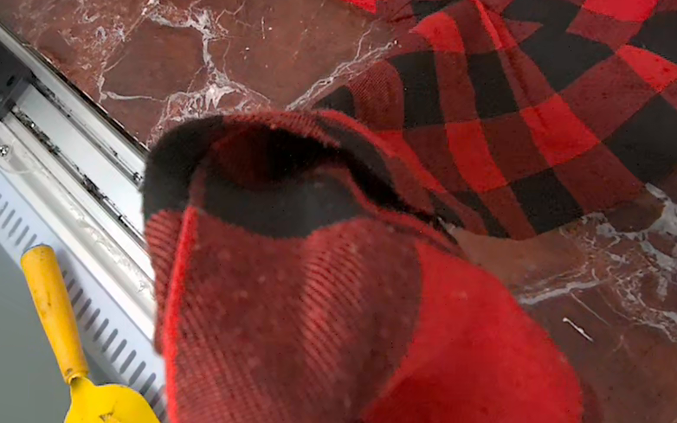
Point (x=123, y=117) sits 46 cm from the camera.
Point (x=119, y=417) has a depth from the camera of 38 cm.
Point (x=461, y=127) lies at a distance from point (x=123, y=117) of about 27 cm.
Seen from the camera, point (x=471, y=115) lies at a depth of 37 cm.
In this image, the depth of point (x=461, y=127) is roughly 37 cm.
From where the picture was taken, point (x=667, y=301) is about 36 cm away.
The direct distance between point (x=357, y=69) and point (x=119, y=417) works out to 28 cm.
